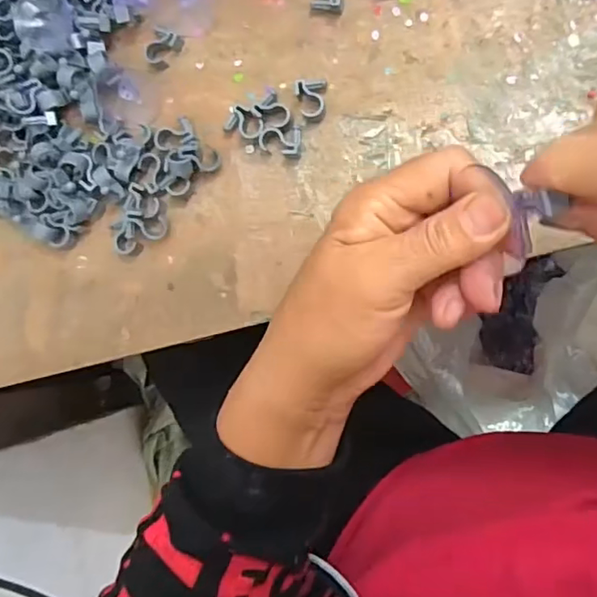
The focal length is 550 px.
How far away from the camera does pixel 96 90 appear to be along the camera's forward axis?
0.359 metres

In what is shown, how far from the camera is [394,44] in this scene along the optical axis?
326 mm

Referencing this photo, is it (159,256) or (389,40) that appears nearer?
(389,40)

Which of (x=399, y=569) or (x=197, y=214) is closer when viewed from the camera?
(x=399, y=569)

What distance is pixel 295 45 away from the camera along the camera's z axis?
13.45 inches

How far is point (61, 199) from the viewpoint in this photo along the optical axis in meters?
0.360

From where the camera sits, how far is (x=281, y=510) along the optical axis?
26.7cm

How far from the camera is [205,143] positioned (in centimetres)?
35.4

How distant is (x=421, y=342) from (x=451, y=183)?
11.65 inches

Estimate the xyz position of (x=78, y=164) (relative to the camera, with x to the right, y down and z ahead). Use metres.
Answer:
(-0.137, -0.085, 0.359)

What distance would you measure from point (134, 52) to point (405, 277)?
27.2 cm

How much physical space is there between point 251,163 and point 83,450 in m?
0.659

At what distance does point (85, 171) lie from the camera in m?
0.359

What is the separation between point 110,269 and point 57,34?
0.507 ft

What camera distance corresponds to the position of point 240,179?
1.143ft

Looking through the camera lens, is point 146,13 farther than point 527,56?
Yes

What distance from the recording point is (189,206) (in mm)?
354

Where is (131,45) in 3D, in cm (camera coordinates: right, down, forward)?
(-10.9, -16.7, 36.7)

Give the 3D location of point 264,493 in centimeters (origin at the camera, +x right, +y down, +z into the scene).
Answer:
(-1.5, 8.9, 25.8)

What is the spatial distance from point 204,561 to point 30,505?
23.28 inches

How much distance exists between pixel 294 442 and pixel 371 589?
0.366ft
